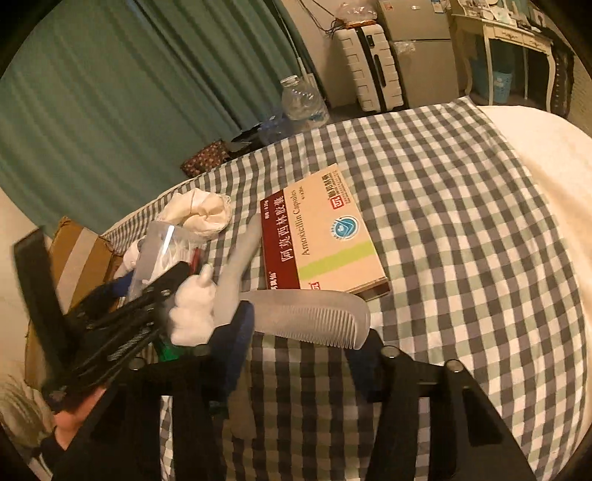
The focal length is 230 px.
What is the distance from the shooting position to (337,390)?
0.396ft

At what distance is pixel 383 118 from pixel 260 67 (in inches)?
68.00

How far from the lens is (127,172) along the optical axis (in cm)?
91.8

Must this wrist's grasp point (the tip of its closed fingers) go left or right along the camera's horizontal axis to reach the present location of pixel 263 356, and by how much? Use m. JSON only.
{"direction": "left", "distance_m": 0.024}

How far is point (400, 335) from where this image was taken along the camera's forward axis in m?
0.122

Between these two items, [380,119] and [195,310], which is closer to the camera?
[195,310]

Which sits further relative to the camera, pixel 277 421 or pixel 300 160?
pixel 300 160

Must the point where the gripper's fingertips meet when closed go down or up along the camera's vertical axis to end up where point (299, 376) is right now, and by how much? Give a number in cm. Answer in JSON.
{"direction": "down", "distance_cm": 4.7}

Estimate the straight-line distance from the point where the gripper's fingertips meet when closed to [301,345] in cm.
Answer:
3.1

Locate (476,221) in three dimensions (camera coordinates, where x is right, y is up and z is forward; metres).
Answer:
(0.131, 0.020, 0.127)

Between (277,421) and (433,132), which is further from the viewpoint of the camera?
(433,132)

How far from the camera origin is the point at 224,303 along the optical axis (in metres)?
0.155

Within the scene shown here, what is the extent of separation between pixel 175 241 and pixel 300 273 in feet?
0.404

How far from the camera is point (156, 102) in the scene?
1.088 meters

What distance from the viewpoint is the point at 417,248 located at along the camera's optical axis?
14.1 centimetres

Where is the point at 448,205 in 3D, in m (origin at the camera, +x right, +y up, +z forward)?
(0.115, 0.033, 0.142)

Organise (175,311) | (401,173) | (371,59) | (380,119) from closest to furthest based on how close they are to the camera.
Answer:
(175,311)
(401,173)
(380,119)
(371,59)

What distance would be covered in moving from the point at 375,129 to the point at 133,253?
12.73 inches

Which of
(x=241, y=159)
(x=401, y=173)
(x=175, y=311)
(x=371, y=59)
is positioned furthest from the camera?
(x=371, y=59)

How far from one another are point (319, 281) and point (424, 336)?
0.243ft

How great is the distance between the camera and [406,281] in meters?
0.135

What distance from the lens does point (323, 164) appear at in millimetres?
213

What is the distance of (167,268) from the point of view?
17.5 cm

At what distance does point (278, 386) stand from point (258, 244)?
119 millimetres

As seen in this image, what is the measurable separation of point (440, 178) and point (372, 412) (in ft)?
0.584

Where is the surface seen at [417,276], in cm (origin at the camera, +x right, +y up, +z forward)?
(7.9, -1.8, 13.3)

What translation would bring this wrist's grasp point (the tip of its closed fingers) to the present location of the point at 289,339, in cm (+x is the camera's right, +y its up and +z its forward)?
(-0.6, -2.6, 1.9)
